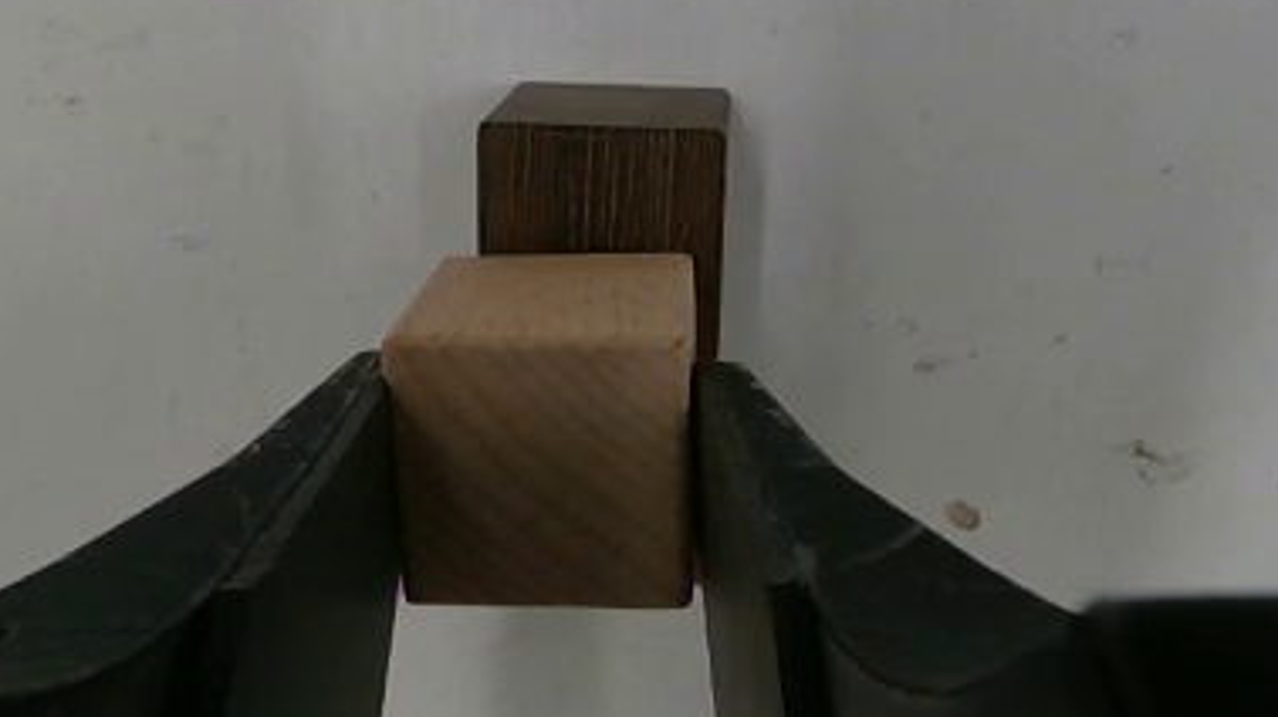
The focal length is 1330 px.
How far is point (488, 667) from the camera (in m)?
0.21
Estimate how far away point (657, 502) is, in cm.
12.9
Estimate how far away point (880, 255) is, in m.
0.18
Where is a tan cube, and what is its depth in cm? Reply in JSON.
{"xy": [539, 373], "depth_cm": 12.8}
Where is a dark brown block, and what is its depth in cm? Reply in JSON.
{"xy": [583, 164], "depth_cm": 15.4}
